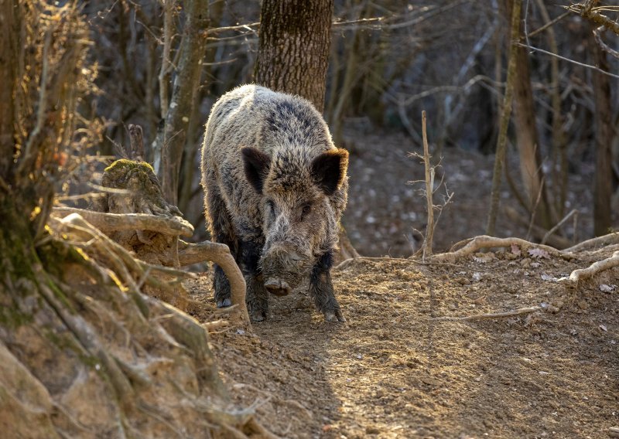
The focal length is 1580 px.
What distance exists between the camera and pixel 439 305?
13867mm

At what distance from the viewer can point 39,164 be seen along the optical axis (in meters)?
8.02

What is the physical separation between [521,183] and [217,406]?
108ft

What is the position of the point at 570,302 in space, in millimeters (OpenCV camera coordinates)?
(2360, 752, 14258)

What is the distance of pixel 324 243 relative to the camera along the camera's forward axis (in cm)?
1362

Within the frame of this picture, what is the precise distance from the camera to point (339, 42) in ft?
134

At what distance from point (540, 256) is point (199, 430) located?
870 centimetres

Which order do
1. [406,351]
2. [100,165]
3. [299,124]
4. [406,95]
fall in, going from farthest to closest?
[406,95]
[100,165]
[299,124]
[406,351]

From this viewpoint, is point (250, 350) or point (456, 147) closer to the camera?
point (250, 350)

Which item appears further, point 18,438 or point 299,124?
point 299,124

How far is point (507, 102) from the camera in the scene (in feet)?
65.7

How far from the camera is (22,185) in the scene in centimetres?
802

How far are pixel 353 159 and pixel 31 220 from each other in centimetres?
3224

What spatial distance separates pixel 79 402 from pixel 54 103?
1547 millimetres

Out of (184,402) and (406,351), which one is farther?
(406,351)

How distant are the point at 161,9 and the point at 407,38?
8181 millimetres

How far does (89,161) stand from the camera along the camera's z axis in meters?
8.58

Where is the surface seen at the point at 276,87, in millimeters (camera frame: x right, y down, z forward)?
(-343, -1377, 16469)

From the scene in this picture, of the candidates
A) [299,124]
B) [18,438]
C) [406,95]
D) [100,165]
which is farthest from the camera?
[406,95]

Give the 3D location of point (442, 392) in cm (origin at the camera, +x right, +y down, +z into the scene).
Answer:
(90, 117, 1066)

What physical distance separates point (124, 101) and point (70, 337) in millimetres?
22392

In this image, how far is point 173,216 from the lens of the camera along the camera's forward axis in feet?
34.5

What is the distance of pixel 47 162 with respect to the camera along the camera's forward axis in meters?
7.95
